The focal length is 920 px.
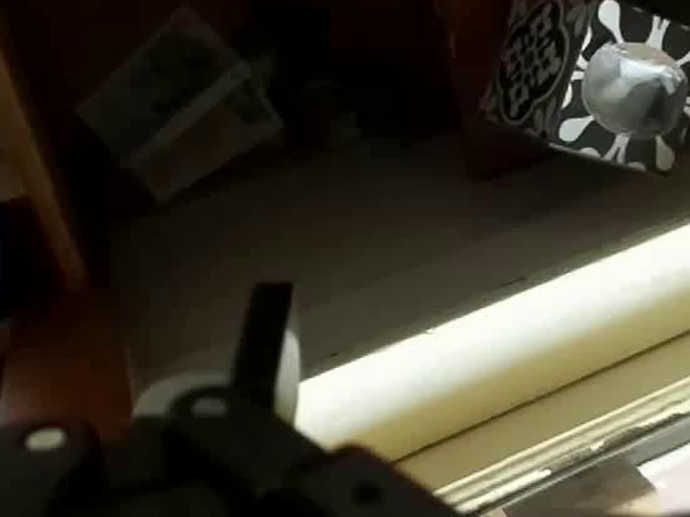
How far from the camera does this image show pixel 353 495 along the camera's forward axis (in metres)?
0.094

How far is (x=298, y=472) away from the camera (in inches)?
3.88

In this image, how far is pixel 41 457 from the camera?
107 millimetres

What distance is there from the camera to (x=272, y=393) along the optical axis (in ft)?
0.420

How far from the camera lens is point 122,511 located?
114mm

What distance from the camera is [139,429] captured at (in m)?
0.122
